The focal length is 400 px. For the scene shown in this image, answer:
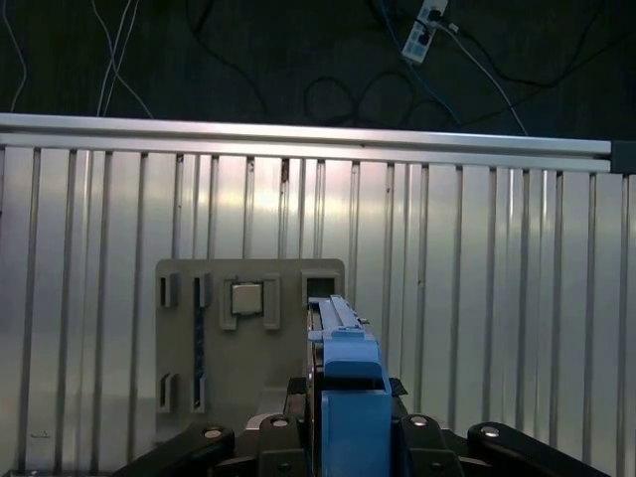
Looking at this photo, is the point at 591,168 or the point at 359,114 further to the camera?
the point at 359,114

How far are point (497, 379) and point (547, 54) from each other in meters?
1.32

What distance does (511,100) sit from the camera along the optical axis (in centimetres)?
131.4

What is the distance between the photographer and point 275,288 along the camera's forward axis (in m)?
0.43

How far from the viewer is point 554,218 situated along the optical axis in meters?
0.46

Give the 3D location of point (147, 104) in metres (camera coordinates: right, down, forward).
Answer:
(-0.558, -0.461, 1.292)

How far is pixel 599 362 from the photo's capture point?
0.45 meters

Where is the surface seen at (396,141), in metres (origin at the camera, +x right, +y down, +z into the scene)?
(0.091, -0.118, 0.450)

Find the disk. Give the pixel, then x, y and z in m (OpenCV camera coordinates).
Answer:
(348, 382), at (0.010, 0.043, 0.122)

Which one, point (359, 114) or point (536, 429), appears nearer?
point (536, 429)

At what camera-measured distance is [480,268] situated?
451mm

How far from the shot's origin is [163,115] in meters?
1.29

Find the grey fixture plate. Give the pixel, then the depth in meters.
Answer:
(190,329), 0.431 meters

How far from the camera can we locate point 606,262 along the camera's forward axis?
455mm

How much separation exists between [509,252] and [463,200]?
8.1 centimetres

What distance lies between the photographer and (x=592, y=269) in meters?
0.46

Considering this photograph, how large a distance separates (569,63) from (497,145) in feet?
3.93

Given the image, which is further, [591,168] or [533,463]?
[591,168]

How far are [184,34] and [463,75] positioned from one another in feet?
3.09
